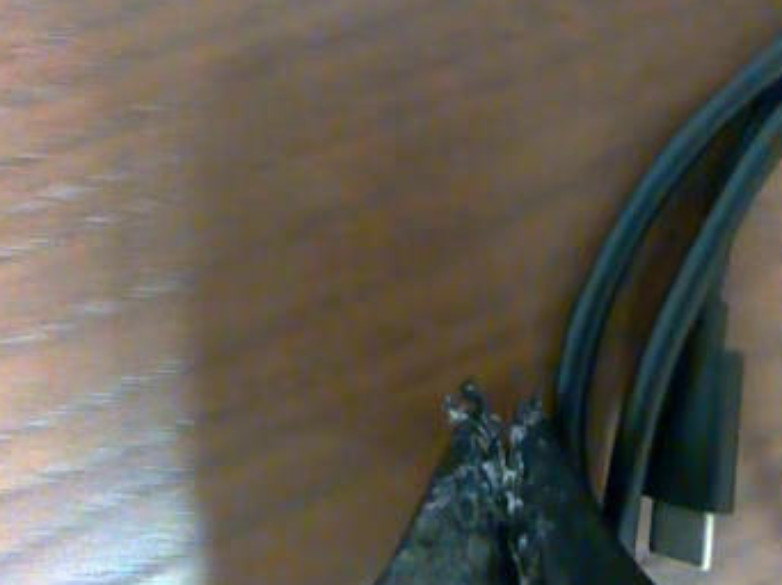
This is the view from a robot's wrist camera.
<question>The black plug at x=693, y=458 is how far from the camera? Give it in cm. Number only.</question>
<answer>10.0</answer>
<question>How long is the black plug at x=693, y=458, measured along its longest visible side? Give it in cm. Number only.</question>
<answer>3.6</answer>
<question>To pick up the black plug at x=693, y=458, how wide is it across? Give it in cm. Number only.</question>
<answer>1.1</answer>
